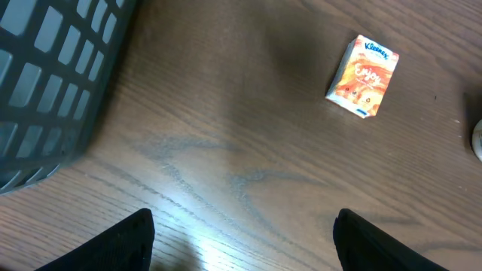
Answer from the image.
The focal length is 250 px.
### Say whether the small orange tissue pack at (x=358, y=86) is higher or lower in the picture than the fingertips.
Higher.

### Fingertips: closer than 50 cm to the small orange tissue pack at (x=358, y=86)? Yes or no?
Yes.

